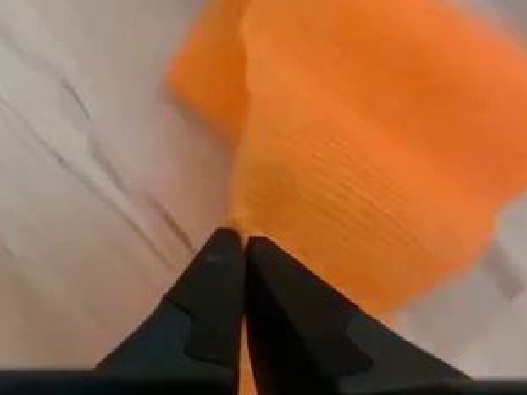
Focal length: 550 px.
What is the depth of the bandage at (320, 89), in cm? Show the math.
Physical span ≈ 11.6 cm
Opposite edges: (208, 7), (498, 220)
Apparent span = sqrt((498 - 208)^2 + (220 - 7)^2) = 360 px
Depth = focal length * physical span / apparent span = 550 * 11.6 / 360 = 17.7 cm
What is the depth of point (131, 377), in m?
0.035
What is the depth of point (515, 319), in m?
0.189
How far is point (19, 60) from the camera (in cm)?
17.4
